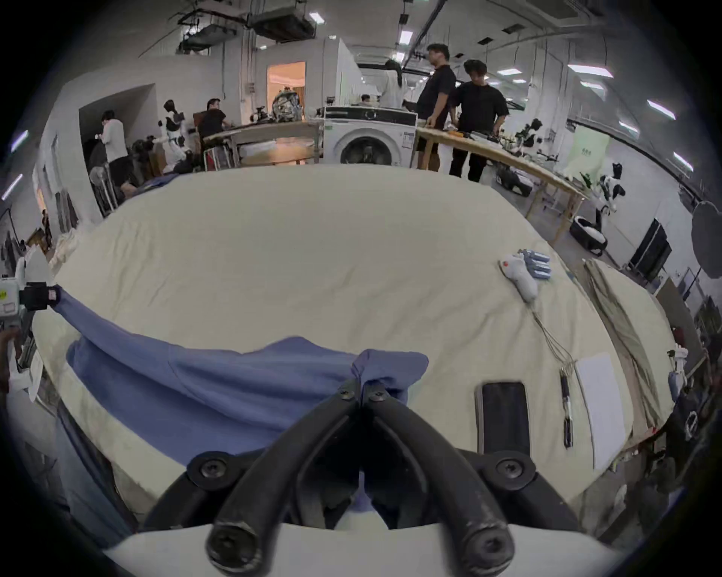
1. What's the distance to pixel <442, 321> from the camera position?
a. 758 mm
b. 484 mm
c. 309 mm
c. 309 mm
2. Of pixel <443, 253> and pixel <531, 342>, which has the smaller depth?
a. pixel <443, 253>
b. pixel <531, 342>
b. pixel <531, 342>
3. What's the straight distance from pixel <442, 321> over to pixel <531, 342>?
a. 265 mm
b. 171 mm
b. 171 mm
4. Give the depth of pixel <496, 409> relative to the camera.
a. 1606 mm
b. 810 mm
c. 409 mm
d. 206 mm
d. 206 mm
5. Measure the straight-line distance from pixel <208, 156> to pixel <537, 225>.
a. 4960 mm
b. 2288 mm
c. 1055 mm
a. 4960 mm
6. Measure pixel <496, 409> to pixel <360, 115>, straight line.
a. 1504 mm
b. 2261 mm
a. 1504 mm
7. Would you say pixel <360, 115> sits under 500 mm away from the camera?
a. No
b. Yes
a. No
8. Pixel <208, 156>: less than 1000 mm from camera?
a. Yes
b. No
b. No
